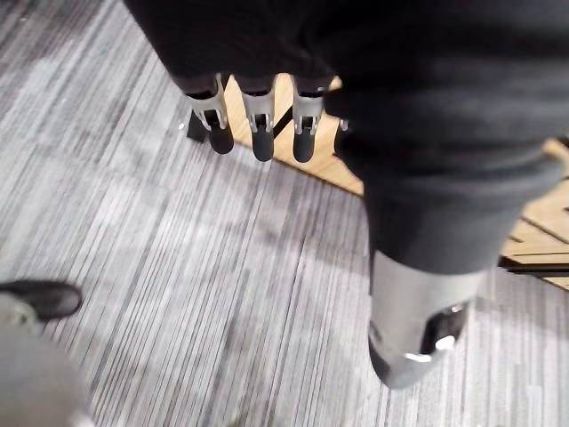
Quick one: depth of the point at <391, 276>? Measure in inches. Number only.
3.2
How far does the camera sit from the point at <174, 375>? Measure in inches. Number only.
17.9
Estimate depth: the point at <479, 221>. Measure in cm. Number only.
6.4
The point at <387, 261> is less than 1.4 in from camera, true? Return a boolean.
False
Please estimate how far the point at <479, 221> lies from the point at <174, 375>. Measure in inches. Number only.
20.9
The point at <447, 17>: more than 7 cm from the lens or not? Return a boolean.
False
